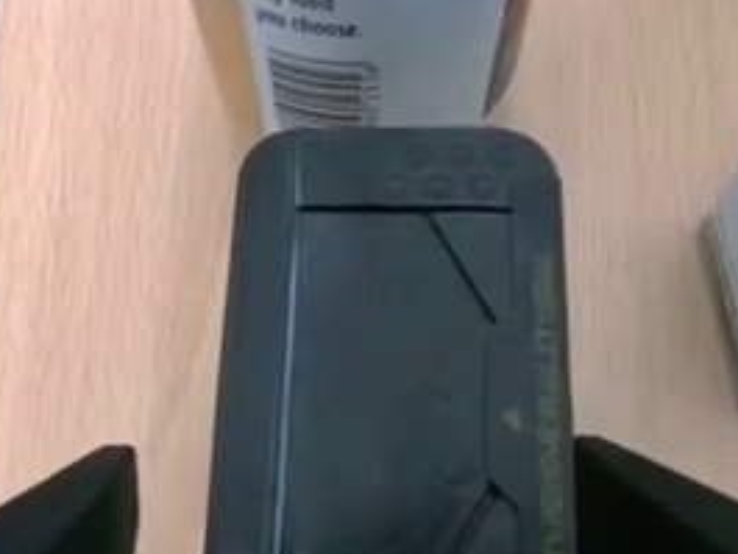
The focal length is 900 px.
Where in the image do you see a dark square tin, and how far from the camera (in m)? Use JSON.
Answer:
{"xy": [399, 444], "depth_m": 0.075}

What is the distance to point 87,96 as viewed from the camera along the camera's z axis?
0.612ft

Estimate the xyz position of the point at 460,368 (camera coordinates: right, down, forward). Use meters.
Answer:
(0.008, 0.008, 0.078)

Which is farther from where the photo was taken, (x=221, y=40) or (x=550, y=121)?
(x=550, y=121)

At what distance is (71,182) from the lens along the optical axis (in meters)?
0.18

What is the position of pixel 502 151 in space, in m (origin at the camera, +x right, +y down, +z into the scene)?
(0.012, -0.012, 0.087)

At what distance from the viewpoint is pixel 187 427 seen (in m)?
0.16

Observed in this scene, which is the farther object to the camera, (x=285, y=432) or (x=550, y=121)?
(x=550, y=121)

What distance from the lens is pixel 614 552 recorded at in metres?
0.10

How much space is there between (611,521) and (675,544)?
1.2 centimetres

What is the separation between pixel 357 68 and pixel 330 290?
0.07 meters

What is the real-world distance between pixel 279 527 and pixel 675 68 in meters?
0.15

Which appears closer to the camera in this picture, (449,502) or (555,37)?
(449,502)

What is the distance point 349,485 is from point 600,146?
12.3cm

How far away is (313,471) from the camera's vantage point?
7.4 cm

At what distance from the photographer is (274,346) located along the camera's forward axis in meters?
0.08

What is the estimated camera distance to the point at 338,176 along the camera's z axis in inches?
3.35

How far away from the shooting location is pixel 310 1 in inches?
4.88
